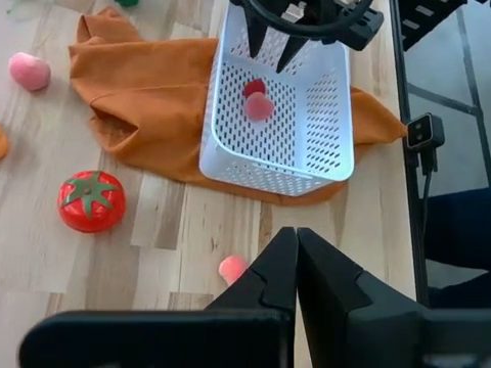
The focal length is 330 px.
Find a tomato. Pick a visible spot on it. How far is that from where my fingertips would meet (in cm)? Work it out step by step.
Where the fingertips would meet: pixel (301, 244), depth ~ 11.0 cm
Tomato: pixel (90, 195), depth ~ 27.4 cm
Forward = object depth - fingertip depth = 27.4 - 11.0 = 16.4 cm
Right of the fingertips ~ -16.0 cm
Down from the fingertips ~ -1.2 cm
Total distance = sqrt(forward**2 + right**2 + down**2) = sqrt(16.4**2 + (-16.0)**2 + (-1.2)**2) = 22.9 cm
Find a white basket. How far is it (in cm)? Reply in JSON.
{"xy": [283, 154], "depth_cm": 41.0}
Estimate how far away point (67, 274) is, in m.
0.292
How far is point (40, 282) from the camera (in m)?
0.283
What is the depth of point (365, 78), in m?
0.526
